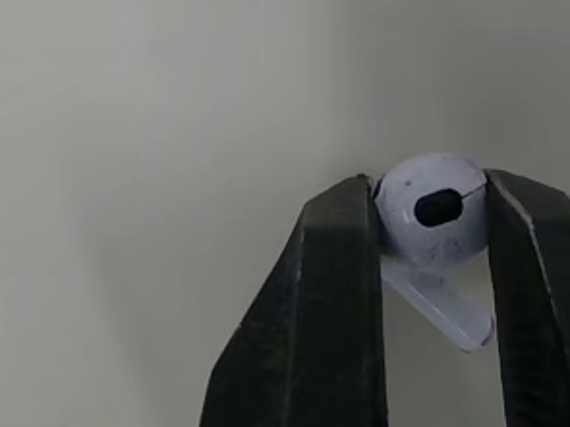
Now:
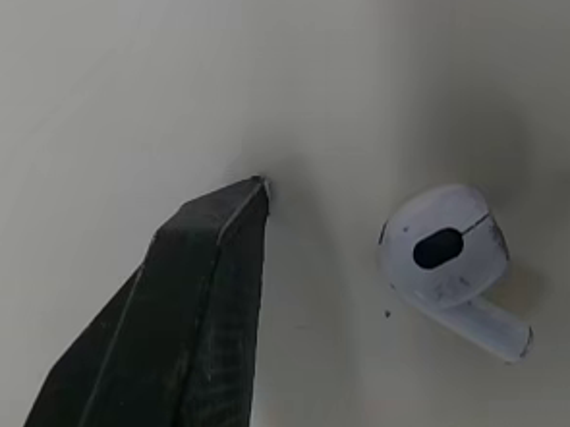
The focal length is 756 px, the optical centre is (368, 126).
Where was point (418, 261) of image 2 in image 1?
moved
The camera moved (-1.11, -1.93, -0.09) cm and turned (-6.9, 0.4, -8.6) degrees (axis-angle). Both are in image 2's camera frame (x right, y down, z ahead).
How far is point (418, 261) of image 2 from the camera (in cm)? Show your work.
Same point in image 1: it moved, so can't triangulate
Estimated depth ≈ 9.9 cm
